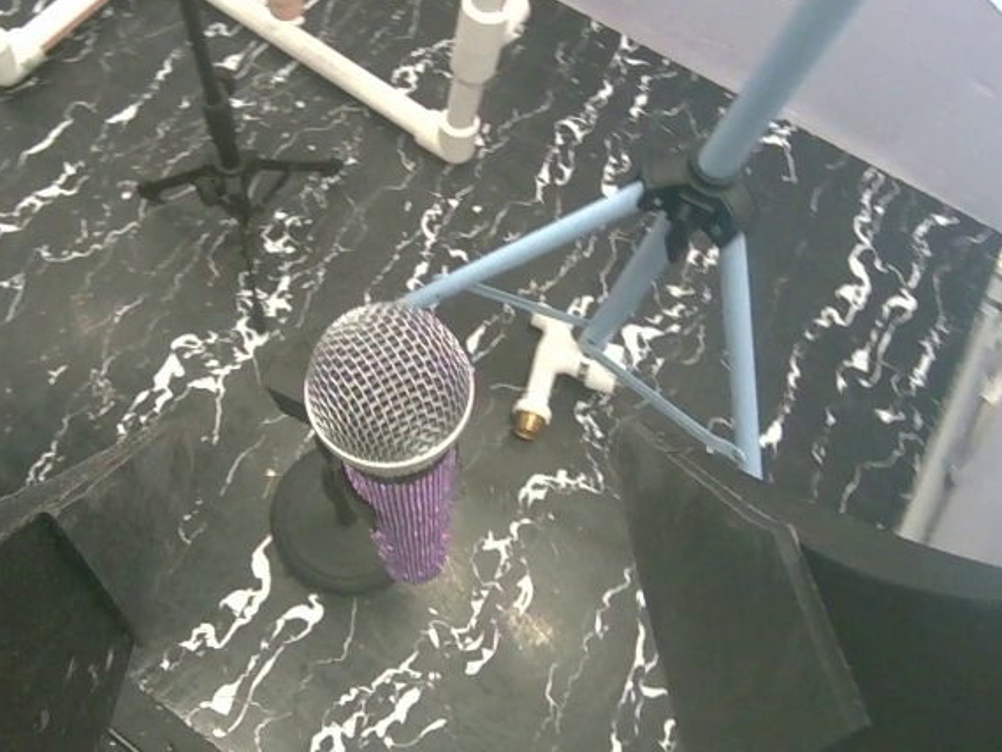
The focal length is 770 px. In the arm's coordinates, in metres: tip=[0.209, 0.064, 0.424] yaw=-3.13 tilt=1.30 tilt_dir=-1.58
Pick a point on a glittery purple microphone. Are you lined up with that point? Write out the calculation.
Glittery purple microphone: pixel (387, 390)
Where the gripper would land if lowered straight down: (373, 613)
Offset right in the picture ~ -0.002 m
Offset up in the picture ~ 0.031 m
Picture right, in the arm's axes = (cos(yaw), sin(yaw)) = (cos(-3.13), sin(-3.13)) = (-1.000, -0.012)
Picture up, in the arm's axes = (-sin(yaw), cos(yaw)) = (0.012, -1.000)
Move = offset right * picture right + offset up * picture up = -0.002 * (-1.000, -0.012) + 0.031 * (0.012, -1.000) = (0.002, -0.031) m
New position = tip + move = (0.209, 0.064) + (0.002, -0.031) = (0.211, 0.033) m
Distance to move = sqrt(0.002**2 + (-0.031)**2) = 0.031 m
Lined up (within 0.02 m)? 0.031 >= 0.02, so no
